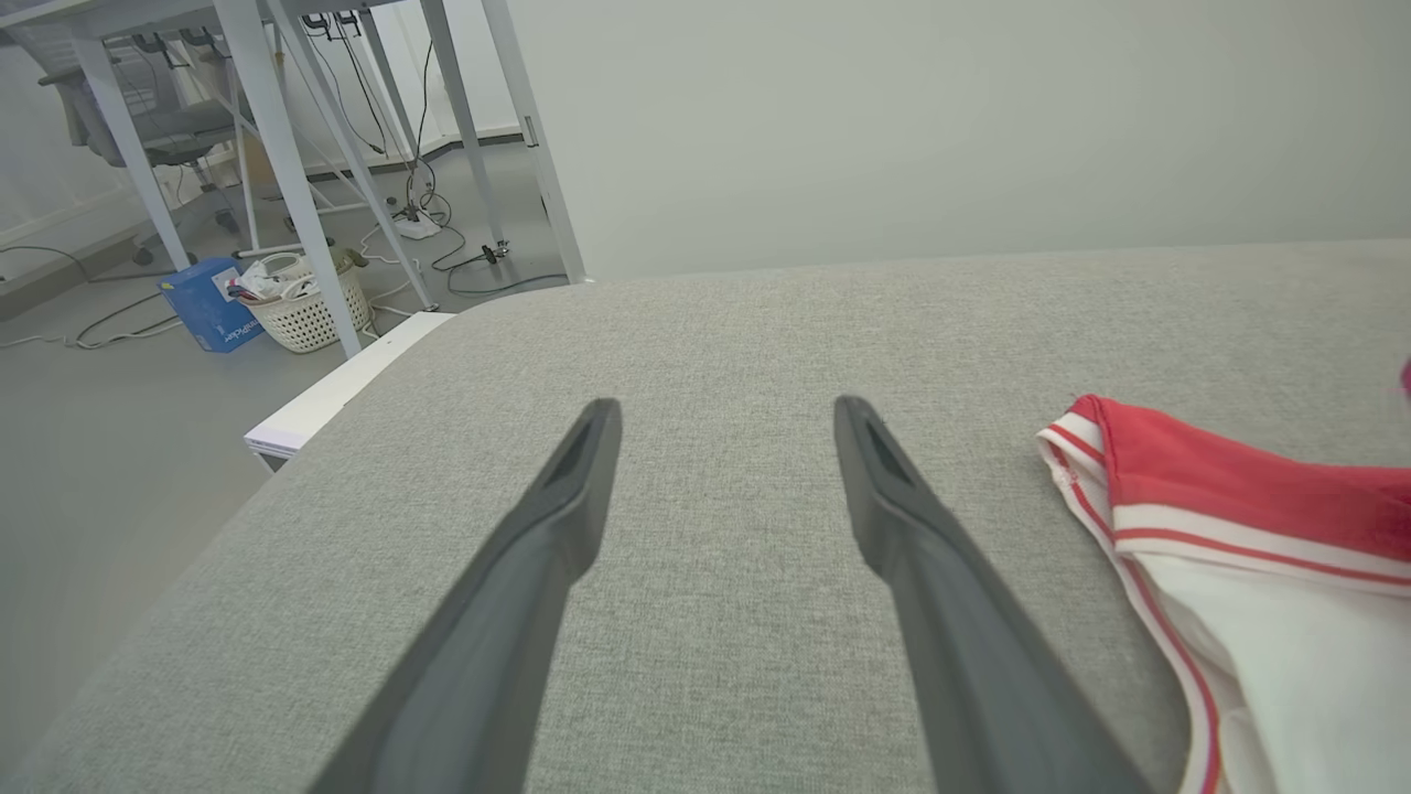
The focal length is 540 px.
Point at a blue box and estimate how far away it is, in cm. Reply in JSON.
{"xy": [217, 318], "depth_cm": 134.6}
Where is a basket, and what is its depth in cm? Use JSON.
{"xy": [295, 321], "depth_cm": 125.3}
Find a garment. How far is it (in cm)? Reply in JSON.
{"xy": [1251, 538], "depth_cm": 16.7}
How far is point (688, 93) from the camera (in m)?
0.59
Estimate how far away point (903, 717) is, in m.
0.17
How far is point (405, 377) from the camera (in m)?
0.40
